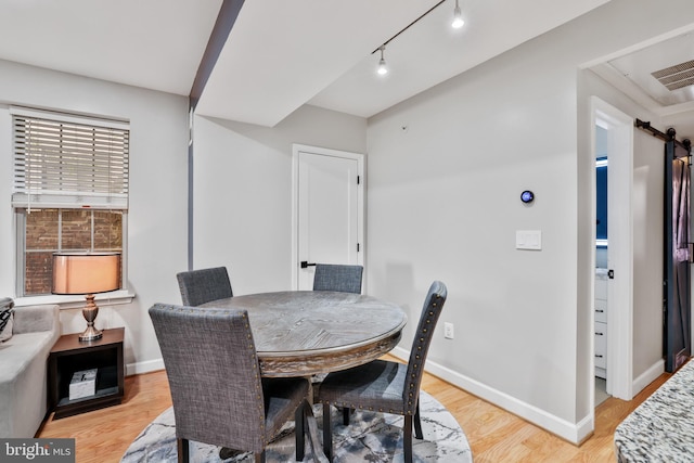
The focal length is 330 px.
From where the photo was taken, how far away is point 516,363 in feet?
7.60

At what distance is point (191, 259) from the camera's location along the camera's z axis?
2.96 metres

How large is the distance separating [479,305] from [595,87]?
1669mm

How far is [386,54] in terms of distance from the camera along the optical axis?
7.96 feet

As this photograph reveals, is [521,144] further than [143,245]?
No

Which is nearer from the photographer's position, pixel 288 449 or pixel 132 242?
pixel 288 449

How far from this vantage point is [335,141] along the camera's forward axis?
141 inches

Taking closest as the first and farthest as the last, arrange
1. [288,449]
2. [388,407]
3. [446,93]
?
[388,407] → [288,449] → [446,93]

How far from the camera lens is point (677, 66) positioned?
2.19 metres

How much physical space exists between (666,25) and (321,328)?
236cm

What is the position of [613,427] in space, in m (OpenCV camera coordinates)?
(1.72, 1.27, 2.14)

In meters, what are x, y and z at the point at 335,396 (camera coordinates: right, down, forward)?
(-0.06, 0.82, 1.65)

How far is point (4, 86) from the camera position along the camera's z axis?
2.45 m

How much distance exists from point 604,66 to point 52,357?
13.4 feet

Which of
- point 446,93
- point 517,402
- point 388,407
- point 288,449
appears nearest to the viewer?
point 388,407

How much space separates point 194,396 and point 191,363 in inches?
5.8

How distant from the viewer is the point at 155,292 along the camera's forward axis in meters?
2.95

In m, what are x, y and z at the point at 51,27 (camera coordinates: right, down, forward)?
(-1.87, -1.29, 2.09)

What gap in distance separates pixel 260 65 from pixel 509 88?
1.73 m

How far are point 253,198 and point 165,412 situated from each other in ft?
5.95

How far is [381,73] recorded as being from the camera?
232 cm

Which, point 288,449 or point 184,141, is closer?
point 288,449

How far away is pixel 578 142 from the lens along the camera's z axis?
2.01 m
